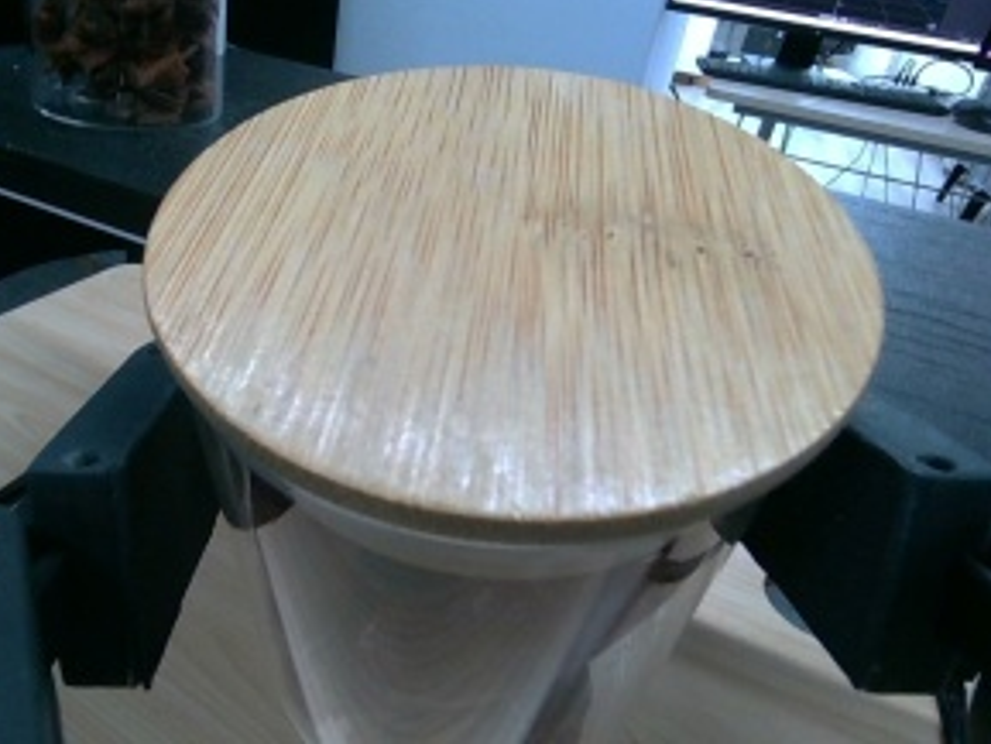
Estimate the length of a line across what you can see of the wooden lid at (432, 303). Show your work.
True span ≈ 6.7 cm
Edges: (149, 303), (879, 303)
Span in pixels = 879 - 149 = 730 px
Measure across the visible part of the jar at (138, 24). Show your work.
True span ≈ 5.5 cm
Edges: (32, 24), (224, 24)
Span in pixels = 224 - 32 = 192 px
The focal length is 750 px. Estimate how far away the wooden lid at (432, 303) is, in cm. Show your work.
Depth = focal length · true span / span in pixels = 750 · 6.7 / 730 = 6.9 cm
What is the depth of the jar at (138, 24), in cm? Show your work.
Depth = focal length · true span / span in pixels = 750 · 5.5 / 192 = 21.5 cm
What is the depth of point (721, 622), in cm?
35.9
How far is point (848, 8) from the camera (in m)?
1.374
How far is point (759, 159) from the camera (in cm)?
8.5
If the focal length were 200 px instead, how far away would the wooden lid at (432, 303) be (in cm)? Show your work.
Depth = focal length · true span / span in pixels = 200 · 6.7 / 730 = 1.8 cm
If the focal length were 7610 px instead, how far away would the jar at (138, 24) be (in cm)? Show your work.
Depth = focal length · true span / span in pixels = 7610 · 5.5 / 192 = 218.0 cm
